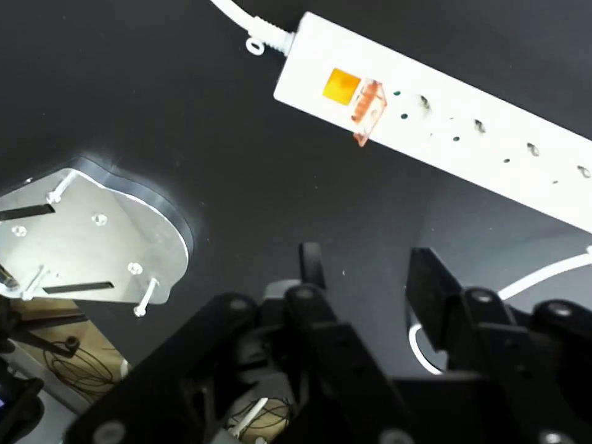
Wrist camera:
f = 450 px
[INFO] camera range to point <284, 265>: 47.1 cm
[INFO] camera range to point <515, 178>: 33.0 cm
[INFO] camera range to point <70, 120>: 38.5 cm
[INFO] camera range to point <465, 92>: 30.7 cm
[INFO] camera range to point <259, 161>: 38.9 cm
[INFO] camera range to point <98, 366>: 212.3 cm
